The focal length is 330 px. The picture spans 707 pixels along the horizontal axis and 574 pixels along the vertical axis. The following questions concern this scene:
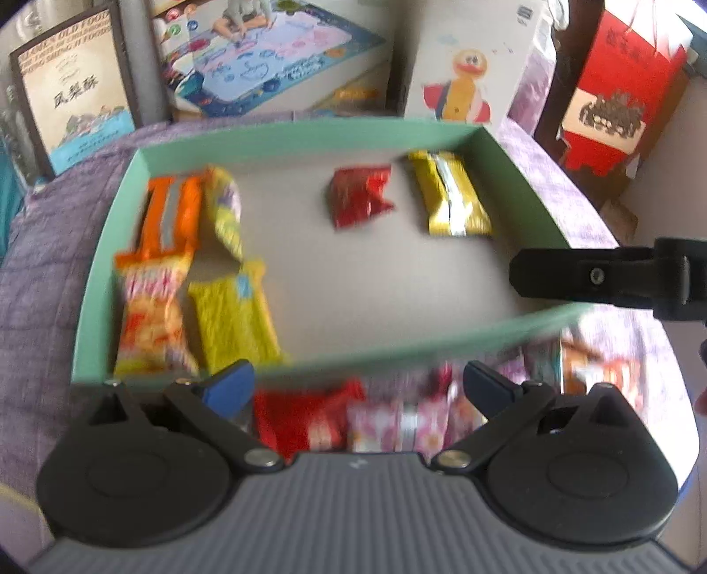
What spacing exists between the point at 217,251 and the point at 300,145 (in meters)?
0.141

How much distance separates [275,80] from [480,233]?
1.059 feet

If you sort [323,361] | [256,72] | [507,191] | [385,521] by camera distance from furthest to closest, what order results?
[256,72] → [507,191] → [323,361] → [385,521]

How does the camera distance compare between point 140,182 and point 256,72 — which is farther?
point 256,72

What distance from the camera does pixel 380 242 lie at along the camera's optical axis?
0.930ft

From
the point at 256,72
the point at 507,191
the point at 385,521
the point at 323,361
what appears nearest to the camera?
the point at 385,521

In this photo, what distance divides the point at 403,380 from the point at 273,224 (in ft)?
0.563

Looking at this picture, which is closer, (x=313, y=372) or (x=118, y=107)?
(x=313, y=372)

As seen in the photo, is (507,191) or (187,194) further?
(507,191)

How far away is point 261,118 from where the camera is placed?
0.394 m

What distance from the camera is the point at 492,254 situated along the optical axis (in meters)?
0.290

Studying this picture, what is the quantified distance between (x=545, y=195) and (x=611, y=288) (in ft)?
1.135

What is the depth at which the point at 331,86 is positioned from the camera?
0.391 metres

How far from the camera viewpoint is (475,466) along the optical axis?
2.22 inches

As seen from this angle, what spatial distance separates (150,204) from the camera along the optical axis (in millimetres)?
263

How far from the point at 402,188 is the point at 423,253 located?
0.275 feet

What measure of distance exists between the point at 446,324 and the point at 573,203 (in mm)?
293

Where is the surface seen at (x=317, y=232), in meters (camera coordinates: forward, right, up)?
(0.282, -0.034, 0.044)

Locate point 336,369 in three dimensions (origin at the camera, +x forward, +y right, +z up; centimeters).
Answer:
(18.1, -1.1, -4.9)

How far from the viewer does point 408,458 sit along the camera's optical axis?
60 mm

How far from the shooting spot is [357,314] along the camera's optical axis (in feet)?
0.803

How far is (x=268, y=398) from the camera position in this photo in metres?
0.195

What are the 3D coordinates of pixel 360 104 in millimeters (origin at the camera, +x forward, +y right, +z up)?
(424, 7, 257)
